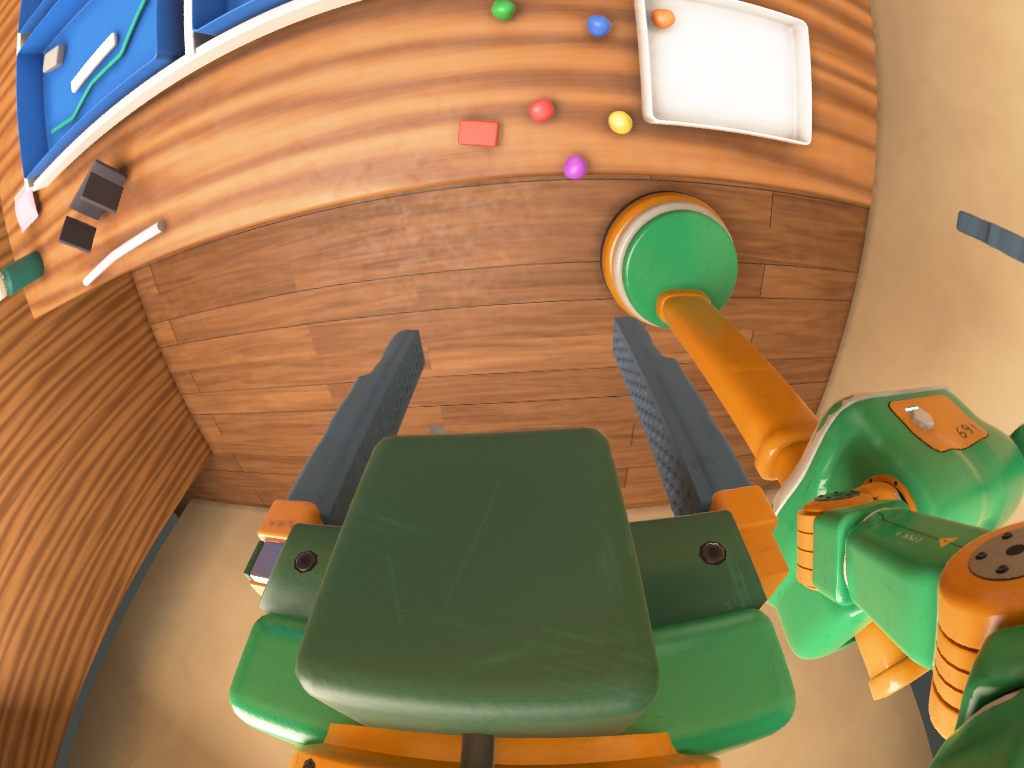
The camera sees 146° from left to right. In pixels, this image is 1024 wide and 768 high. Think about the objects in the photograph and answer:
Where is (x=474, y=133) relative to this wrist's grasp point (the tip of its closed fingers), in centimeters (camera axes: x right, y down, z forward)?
(-4.3, -25.6, 21.4)

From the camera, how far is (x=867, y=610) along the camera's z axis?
14.4cm

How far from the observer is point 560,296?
1270 millimetres

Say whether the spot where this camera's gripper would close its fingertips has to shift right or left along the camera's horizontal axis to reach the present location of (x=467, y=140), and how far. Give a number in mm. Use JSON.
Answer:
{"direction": "left", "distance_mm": 51}

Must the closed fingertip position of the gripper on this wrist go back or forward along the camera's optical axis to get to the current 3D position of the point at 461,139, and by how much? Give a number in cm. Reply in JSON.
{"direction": "forward", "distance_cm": 21.8}

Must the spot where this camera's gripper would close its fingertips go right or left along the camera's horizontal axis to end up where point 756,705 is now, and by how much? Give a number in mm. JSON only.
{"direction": "right", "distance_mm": 28}

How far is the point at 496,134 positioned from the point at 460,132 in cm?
4.0

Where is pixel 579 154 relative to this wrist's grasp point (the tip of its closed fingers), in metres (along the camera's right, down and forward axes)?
(0.075, -0.242, 0.235)

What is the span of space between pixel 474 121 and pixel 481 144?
28 millimetres

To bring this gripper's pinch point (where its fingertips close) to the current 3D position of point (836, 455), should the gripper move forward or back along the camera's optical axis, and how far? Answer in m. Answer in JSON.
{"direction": "forward", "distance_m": 0.143}

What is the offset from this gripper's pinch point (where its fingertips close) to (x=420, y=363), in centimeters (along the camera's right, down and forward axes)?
(-4.0, 1.0, -0.3)

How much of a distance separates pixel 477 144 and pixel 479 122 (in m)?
0.03

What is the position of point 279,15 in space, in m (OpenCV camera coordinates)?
(-0.245, -0.389, 0.244)

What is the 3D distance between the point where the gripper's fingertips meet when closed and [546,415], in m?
1.38

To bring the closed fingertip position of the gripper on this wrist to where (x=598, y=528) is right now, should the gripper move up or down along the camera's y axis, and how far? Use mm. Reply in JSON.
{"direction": "down", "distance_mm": 33}

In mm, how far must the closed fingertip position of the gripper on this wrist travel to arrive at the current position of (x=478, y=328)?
1188

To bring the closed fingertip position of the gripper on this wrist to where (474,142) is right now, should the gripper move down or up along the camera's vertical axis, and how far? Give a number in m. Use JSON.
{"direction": "up", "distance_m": 0.247}

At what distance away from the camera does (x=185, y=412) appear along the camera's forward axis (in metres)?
1.55

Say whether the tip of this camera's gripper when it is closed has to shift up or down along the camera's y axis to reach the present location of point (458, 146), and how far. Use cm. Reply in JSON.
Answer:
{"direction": "up", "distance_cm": 25.1}

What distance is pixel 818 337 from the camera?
51.40 inches
